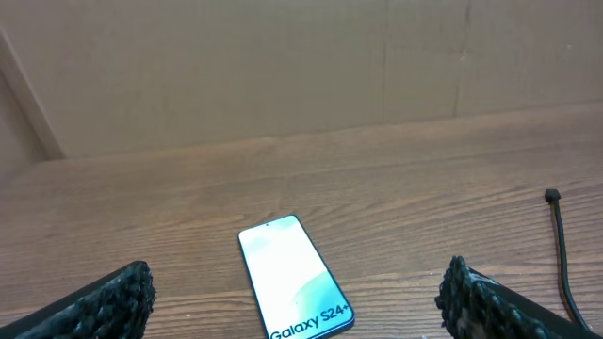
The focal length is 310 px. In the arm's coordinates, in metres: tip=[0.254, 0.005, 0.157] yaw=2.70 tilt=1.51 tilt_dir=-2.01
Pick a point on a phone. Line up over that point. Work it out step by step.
Phone: at (306, 311)
Where the gripper would land: below the picture
Offset right in the picture ≈ -0.010 m
Offset up in the picture ≈ 0.103 m
Picture right, in the arm's axes = (cos(yaw), sin(yaw)) = (cos(2.70), sin(2.70)) = (-0.904, 0.427)
Picture up, in the arm's axes = (-sin(yaw), cos(yaw)) = (-0.427, -0.904)
Move = offset right * picture right + offset up * picture up = -0.010 * (-0.904, 0.427) + 0.103 * (-0.427, -0.904) = (-0.035, -0.097) m
Goal = tip + move = (0.254, 0.005) + (-0.035, -0.097) = (0.219, -0.092) m
Length of the move = sqrt((-0.035)^2 + (-0.097)^2) = 0.103 m
Already lined up (within 0.02 m)? 0.103 >= 0.02, so no
